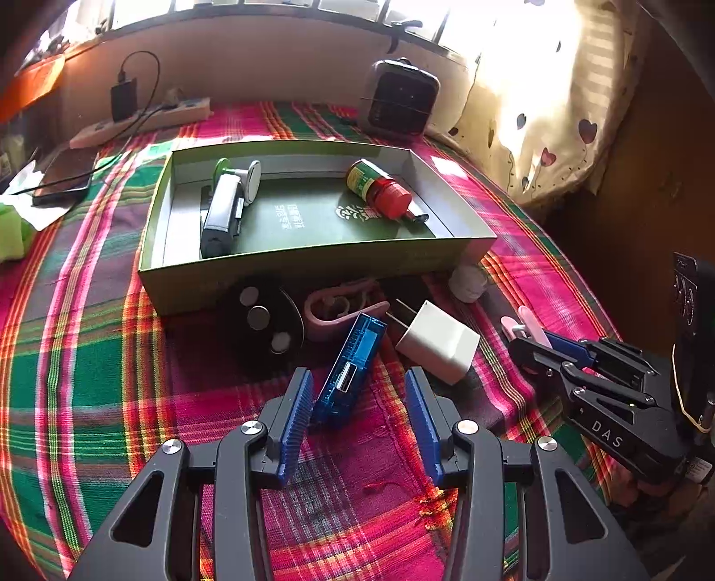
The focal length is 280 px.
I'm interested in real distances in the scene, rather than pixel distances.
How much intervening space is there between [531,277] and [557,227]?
2.507ft

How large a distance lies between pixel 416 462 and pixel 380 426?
0.086 ft

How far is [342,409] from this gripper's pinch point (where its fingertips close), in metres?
0.022

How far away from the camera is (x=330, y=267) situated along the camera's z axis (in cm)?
14.9

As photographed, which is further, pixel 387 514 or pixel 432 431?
pixel 387 514

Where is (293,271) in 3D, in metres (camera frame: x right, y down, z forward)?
(-0.033, -0.017, 0.139)

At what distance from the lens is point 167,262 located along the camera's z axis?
14.4 cm

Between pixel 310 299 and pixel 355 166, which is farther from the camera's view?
pixel 355 166

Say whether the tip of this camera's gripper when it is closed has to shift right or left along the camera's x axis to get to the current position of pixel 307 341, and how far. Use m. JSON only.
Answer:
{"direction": "left", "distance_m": 0.026}

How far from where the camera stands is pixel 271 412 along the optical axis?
0.085 metres

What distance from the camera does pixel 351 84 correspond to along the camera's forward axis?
1.453 ft

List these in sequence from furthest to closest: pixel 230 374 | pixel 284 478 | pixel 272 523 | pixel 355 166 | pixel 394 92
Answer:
pixel 394 92, pixel 355 166, pixel 230 374, pixel 272 523, pixel 284 478

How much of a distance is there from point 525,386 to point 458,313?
72 millimetres

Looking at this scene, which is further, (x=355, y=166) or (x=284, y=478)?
(x=355, y=166)

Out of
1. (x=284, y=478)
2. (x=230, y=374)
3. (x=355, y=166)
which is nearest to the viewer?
(x=284, y=478)

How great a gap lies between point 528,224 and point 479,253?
0.220 meters

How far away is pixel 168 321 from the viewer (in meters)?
0.124

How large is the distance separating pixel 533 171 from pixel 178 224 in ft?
2.232

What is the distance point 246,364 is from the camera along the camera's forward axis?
0.125 meters

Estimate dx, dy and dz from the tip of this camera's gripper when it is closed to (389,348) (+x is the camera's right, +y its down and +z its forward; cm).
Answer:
(1.8, -1.0, 2.3)

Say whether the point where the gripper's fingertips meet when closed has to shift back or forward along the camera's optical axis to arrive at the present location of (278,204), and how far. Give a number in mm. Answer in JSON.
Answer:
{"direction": "forward", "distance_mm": 73}

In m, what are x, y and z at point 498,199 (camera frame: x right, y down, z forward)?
(0.216, -0.159, 0.360)

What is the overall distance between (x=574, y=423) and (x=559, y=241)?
0.925m

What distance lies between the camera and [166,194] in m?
0.159

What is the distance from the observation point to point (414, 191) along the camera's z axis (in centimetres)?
27.6

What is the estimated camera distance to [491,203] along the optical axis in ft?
1.121

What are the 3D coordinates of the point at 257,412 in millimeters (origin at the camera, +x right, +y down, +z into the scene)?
(-46, 50, 113)
